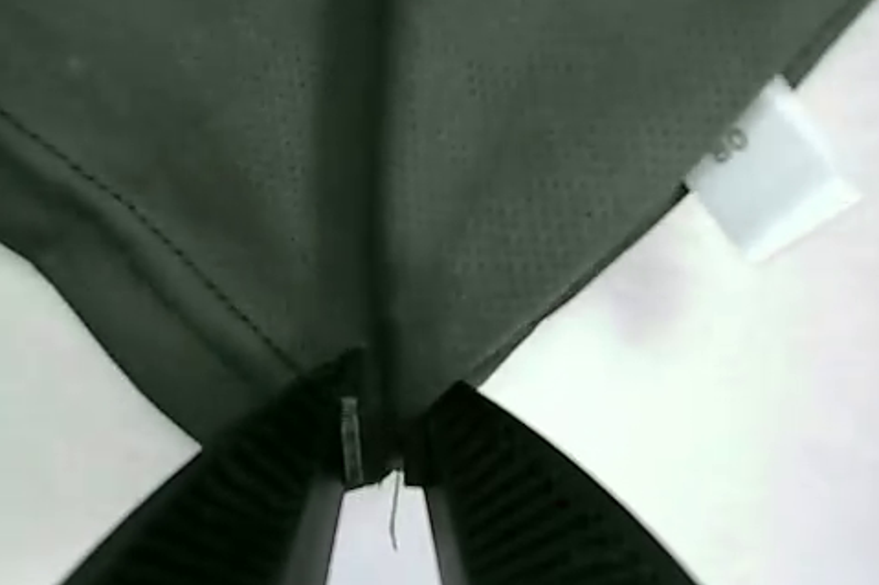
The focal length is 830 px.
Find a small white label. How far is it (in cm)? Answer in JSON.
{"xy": [769, 184], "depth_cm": 12.5}
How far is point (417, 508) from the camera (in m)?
0.152
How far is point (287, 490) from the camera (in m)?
0.099
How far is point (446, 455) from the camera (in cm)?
10.9
